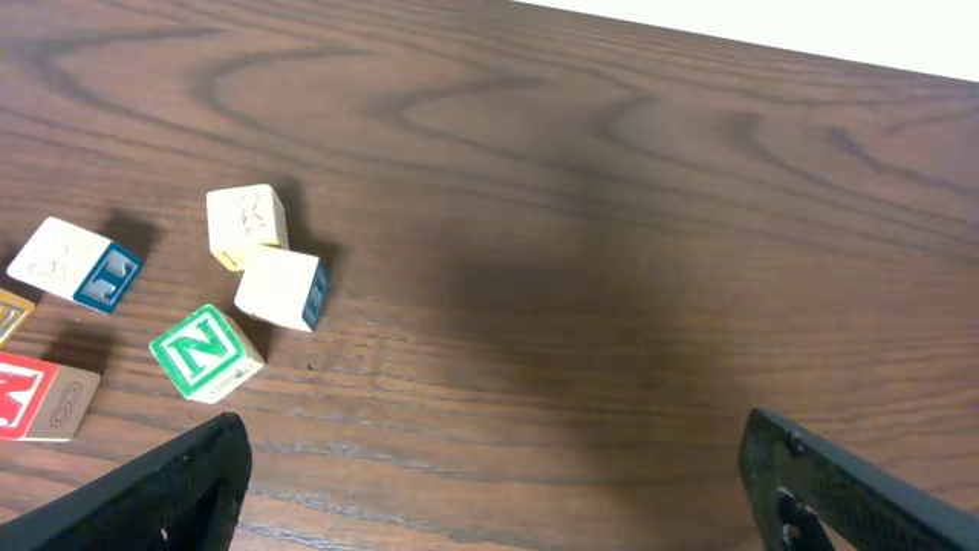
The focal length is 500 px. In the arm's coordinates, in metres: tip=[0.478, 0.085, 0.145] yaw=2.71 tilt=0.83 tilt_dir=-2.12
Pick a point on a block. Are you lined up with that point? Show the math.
Block: at (72, 262)
Where the gripper would land if lowered straight down: (445, 468)
Gap right in the image: about -0.168 m
Gap up in the image: about 0.082 m
Image right, in the arm's axes = (cos(yaw), sin(yaw)) = (cos(2.71), sin(2.71)) = (-0.908, 0.418)
Image up, in the arm's axes = (-sin(yaw), cos(yaw)) = (-0.418, -0.908)
Move = gap right * image right + gap up * image up = -0.168 * (-0.908, 0.418) + 0.082 * (-0.418, -0.908) = (0.118, -0.145) m
Target = tip + move = (0.478, 0.085) + (0.118, -0.145) = (0.596, -0.060) m
Length of the move = sqrt(0.118^2 + (-0.145)^2) = 0.187 m
Lined up (within 0.02 m)? 0.187 >= 0.02, so no
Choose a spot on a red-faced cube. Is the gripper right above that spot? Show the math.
Red-faced cube: at (46, 389)
Where the gripper would land if lowered straight down: (445, 468)
Gap right in the image: about -0.163 m
Gap up in the image: about 0.027 m
Image right, in the arm's axes = (cos(yaw), sin(yaw)) = (cos(2.71), sin(2.71)) = (-0.908, 0.418)
Image up, in the arm's axes = (-sin(yaw), cos(yaw)) = (-0.418, -0.908)
Move = gap right * image right + gap up * image up = -0.163 * (-0.908, 0.418) + 0.027 * (-0.418, -0.908) = (0.137, -0.093) m
Target = tip + move = (0.478, 0.085) + (0.137, -0.093) = (0.615, -0.008) m
Length of the move = sqrt(0.137^2 + (-0.093)^2) = 0.166 m
Lined up (within 0.02 m)? 0.166 >= 0.02, so no
